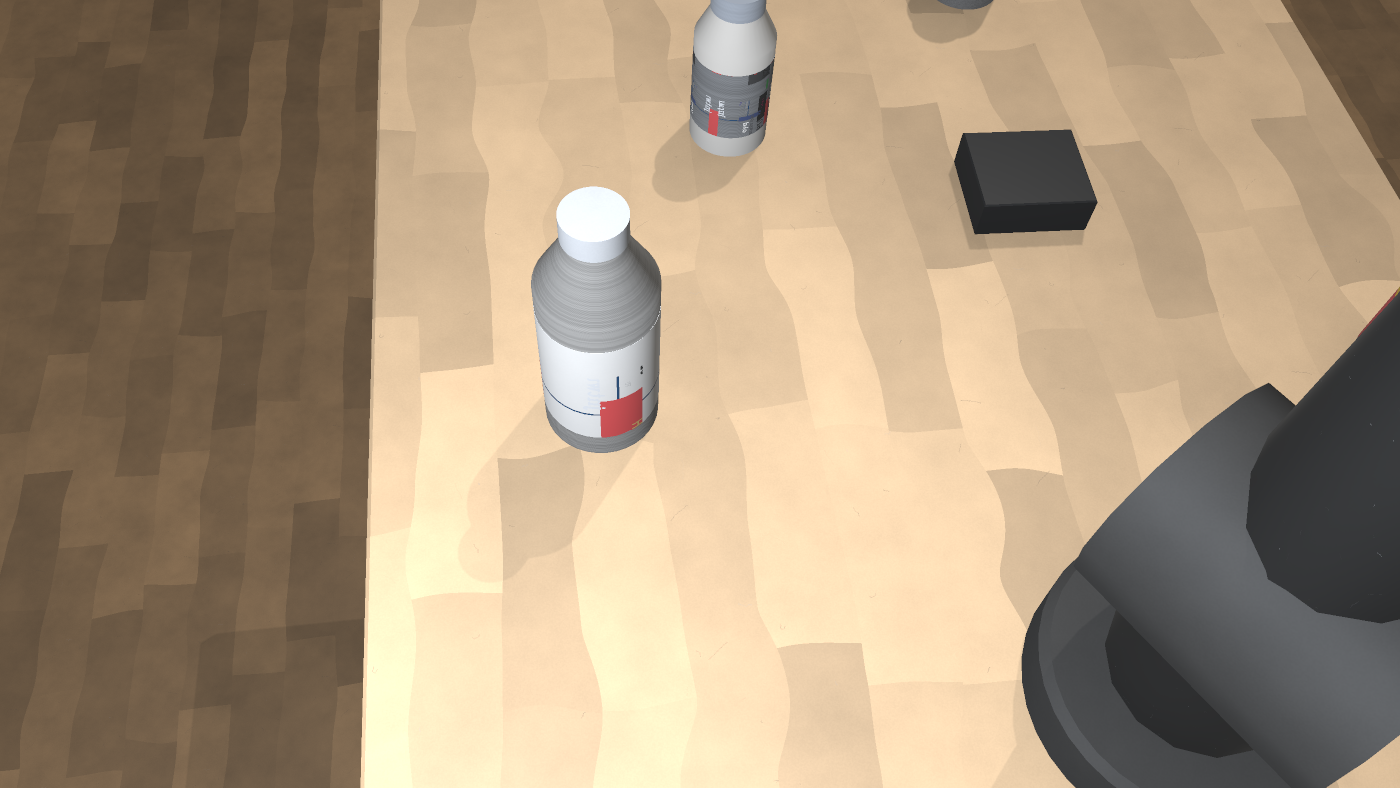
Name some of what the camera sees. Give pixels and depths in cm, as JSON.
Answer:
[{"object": "bottle", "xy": [598, 325], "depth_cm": 50.5}]

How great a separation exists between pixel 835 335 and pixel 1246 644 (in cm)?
28.6

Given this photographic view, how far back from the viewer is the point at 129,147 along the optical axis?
1.664 m

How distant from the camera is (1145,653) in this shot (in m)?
0.468

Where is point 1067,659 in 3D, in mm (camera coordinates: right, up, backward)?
(155, -112, -505)

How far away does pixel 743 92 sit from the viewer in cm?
66.4

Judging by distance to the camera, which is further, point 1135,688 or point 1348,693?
point 1135,688

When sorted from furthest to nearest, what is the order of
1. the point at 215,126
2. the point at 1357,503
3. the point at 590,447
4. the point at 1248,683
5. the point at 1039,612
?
the point at 215,126 > the point at 590,447 > the point at 1039,612 > the point at 1248,683 > the point at 1357,503

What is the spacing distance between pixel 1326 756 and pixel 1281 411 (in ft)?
0.384

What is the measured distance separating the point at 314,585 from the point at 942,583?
3.084ft

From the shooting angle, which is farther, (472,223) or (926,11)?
(926,11)

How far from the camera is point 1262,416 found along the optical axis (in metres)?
0.417

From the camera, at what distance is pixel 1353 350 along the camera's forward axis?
14.55 inches

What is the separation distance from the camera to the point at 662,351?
0.626 metres

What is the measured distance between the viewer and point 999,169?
67.5cm

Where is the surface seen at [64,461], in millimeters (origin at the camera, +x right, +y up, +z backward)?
(-740, -79, -1390)

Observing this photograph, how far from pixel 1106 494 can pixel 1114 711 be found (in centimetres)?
13.0

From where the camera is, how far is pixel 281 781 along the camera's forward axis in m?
1.203
